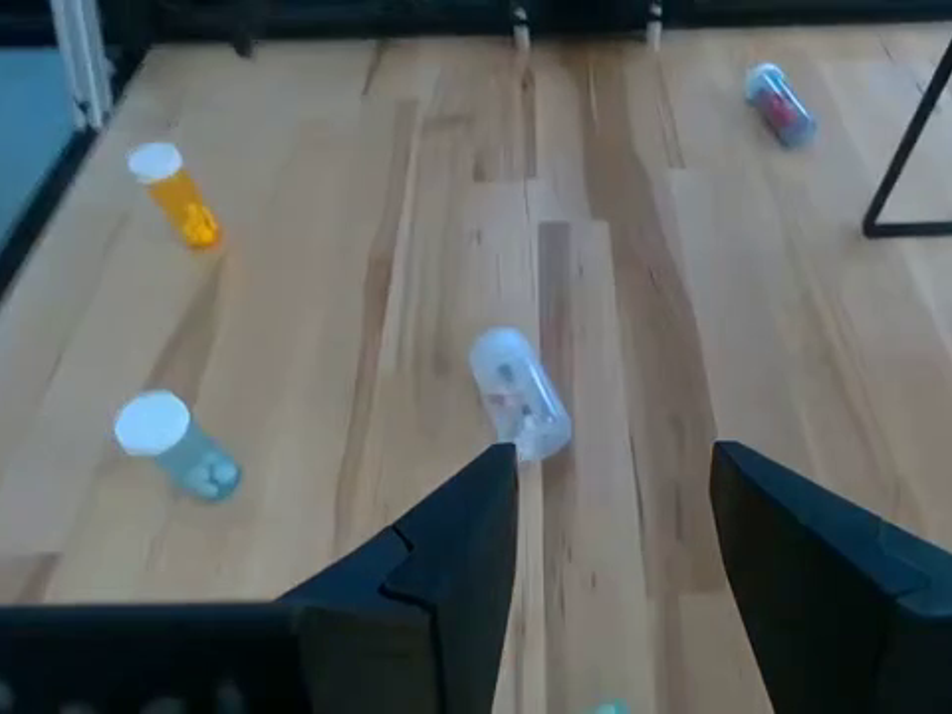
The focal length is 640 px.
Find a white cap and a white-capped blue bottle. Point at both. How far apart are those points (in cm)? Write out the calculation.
White cap: pixel (151, 423), depth ≈ 25.9 cm
White-capped blue bottle: pixel (522, 403), depth ≈ 31.3 cm
Offset across the image ≈ 14.8 cm
Depth offset = 31.3 - 25.9 = 5.4 cm
Total distance = √(offset across the image² + depth offset²) = √(14.8² + 5.4²) = 15.8 cm
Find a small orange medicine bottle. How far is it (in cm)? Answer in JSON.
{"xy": [157, 167], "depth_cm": 35.1}
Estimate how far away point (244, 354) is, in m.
0.35
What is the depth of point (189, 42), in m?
0.52
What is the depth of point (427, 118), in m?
0.47
